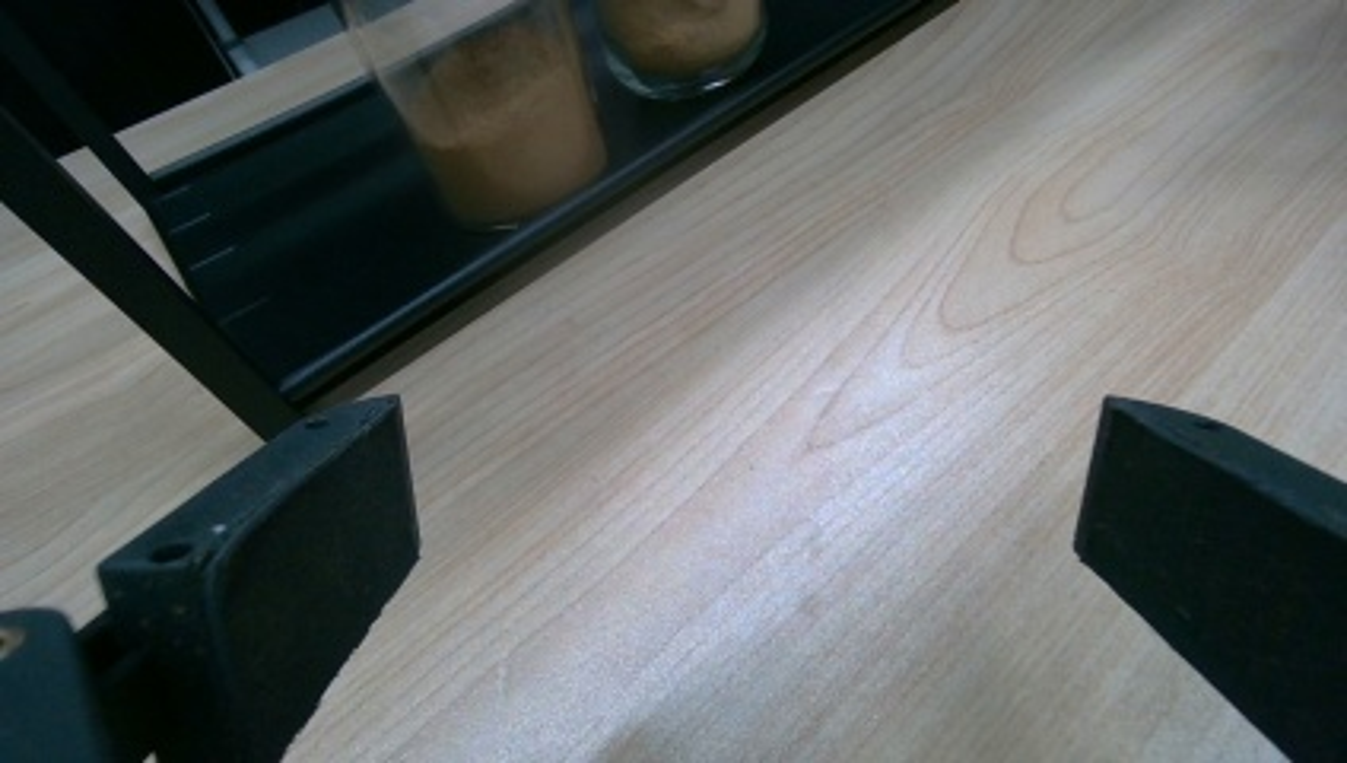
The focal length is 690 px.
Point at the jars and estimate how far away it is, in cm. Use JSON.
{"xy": [497, 106], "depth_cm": 23.2}
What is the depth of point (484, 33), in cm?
22.0
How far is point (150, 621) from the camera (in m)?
0.055
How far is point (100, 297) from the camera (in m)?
0.303
